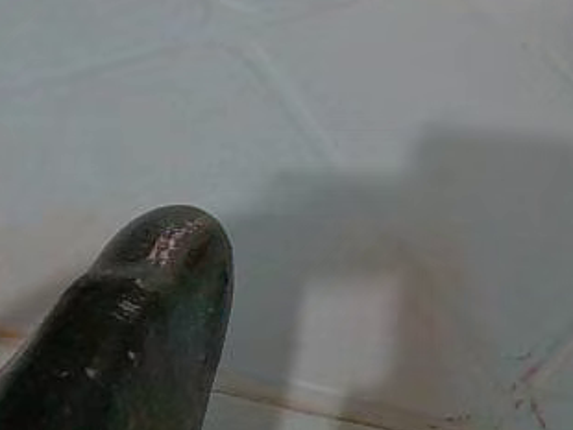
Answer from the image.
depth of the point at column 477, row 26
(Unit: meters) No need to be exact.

0.24

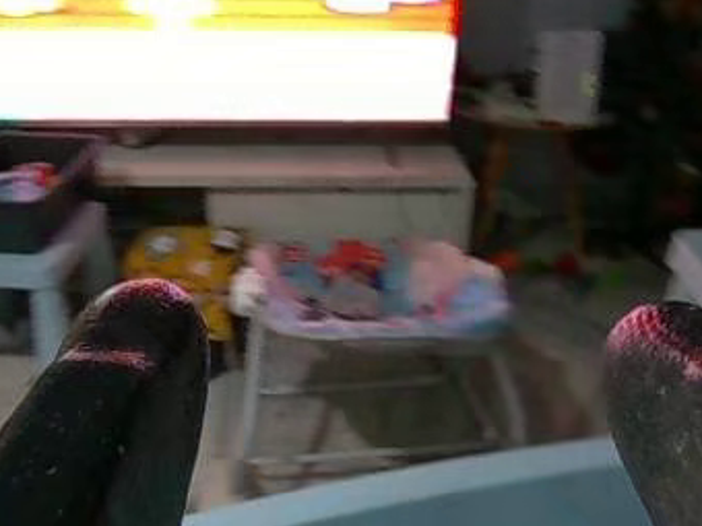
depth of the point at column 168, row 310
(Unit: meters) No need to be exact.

0.09

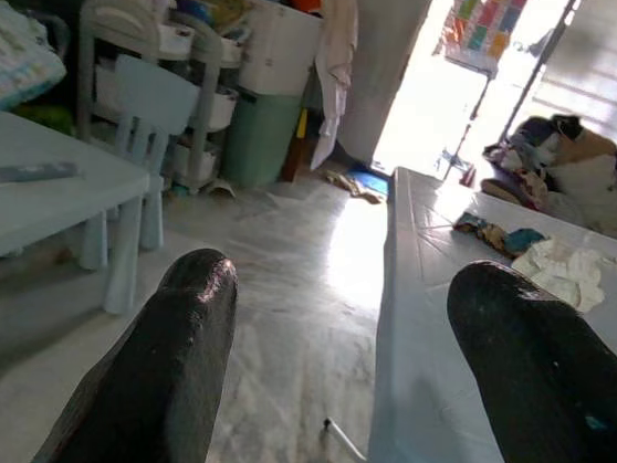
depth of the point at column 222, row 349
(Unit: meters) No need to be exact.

0.09

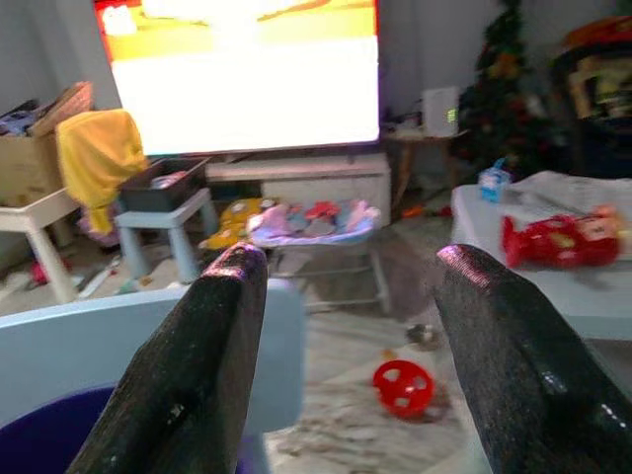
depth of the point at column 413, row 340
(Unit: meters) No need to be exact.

1.17

